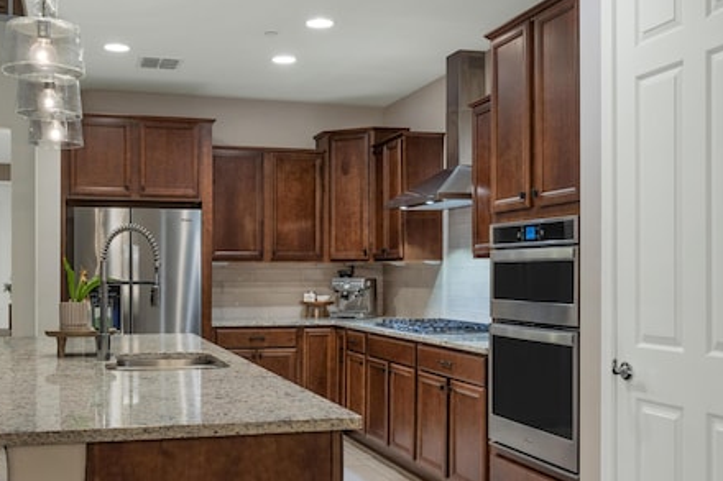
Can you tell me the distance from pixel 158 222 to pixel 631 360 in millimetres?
4046

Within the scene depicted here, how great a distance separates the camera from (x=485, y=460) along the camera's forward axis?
13.2ft

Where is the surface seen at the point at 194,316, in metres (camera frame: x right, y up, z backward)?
(-1.27, -0.57, -6.05)

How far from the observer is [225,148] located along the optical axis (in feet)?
21.4

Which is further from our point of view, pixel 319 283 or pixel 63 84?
pixel 319 283

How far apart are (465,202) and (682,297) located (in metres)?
2.60

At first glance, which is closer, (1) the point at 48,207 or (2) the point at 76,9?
(2) the point at 76,9

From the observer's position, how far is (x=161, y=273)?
237 inches

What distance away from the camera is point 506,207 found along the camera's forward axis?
3.81m

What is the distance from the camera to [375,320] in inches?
247

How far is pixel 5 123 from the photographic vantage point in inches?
211

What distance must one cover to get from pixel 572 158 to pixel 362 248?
328 centimetres

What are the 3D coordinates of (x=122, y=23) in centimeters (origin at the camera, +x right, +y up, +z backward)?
(-145, 131, -488)

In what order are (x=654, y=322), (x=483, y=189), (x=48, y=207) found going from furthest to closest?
(x=48, y=207) > (x=483, y=189) > (x=654, y=322)

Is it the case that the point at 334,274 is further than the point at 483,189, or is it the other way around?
the point at 334,274

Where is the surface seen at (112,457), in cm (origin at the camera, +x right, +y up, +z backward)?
(-56, -49, -177)

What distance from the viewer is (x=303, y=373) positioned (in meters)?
6.18

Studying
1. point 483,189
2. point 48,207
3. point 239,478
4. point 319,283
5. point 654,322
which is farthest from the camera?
point 319,283

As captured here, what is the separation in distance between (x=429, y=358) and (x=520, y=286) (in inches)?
45.2

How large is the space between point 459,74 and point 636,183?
107 inches

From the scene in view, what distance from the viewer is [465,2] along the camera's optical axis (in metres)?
4.52

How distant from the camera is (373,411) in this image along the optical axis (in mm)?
5537

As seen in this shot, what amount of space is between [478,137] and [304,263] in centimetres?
300
